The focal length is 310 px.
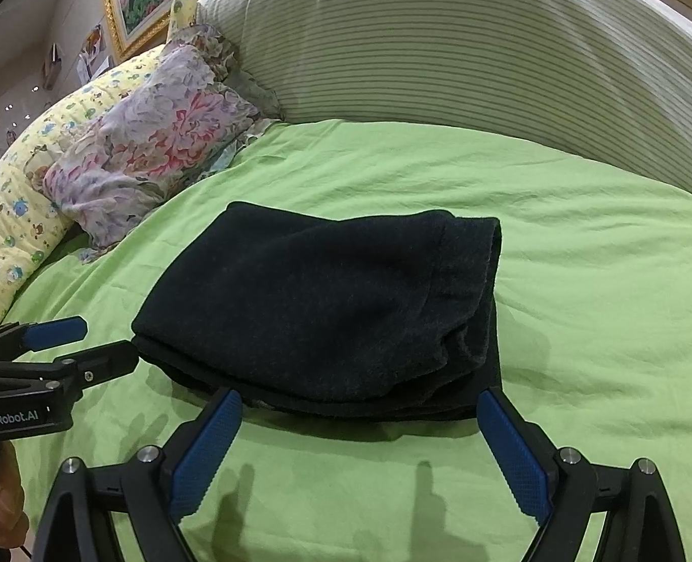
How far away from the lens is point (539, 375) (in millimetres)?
164

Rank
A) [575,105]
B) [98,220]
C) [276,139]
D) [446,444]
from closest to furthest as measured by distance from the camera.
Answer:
[446,444]
[575,105]
[98,220]
[276,139]

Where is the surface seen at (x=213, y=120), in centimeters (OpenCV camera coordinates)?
(-21.6, -26.4, 42.5)

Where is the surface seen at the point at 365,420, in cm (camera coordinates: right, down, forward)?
(1.1, 8.1, 16.8)

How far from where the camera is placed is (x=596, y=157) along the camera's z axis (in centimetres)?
27.4

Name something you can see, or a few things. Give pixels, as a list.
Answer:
- yellow cartoon-print pillow (13, 223)

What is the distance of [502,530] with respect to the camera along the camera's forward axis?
108 millimetres

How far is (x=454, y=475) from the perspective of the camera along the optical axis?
13.7 cm

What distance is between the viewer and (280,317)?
16.5 cm

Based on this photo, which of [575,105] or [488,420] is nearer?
[488,420]

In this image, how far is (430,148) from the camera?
331 millimetres

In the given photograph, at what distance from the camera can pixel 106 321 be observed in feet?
0.80

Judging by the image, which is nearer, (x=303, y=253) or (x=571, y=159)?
(x=303, y=253)

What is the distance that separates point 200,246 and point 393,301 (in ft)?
0.50

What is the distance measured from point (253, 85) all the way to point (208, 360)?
50.2cm

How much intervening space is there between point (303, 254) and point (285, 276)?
0.054ft

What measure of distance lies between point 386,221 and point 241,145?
1.312 ft

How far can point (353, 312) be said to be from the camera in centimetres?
15.5
